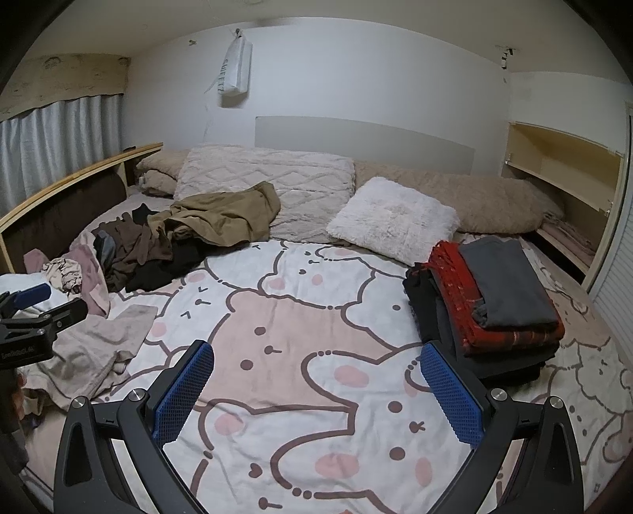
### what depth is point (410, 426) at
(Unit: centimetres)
29.8 centimetres

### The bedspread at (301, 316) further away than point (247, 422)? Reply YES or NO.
YES

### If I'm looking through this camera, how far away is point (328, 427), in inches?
11.9 inches

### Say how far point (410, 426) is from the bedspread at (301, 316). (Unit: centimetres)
30.7 centimetres

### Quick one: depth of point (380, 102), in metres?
0.926 metres

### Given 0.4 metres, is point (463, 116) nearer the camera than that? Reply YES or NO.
NO

